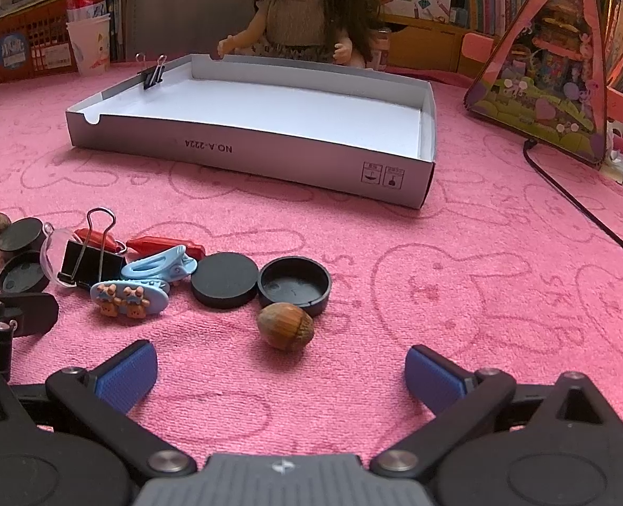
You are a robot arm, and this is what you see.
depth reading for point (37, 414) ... 70 millimetres
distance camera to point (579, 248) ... 239 millimetres
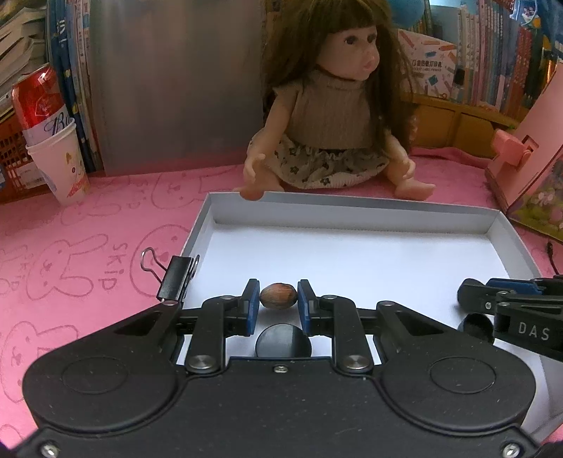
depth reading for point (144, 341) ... 64 millimetres
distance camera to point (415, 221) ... 224 millimetres
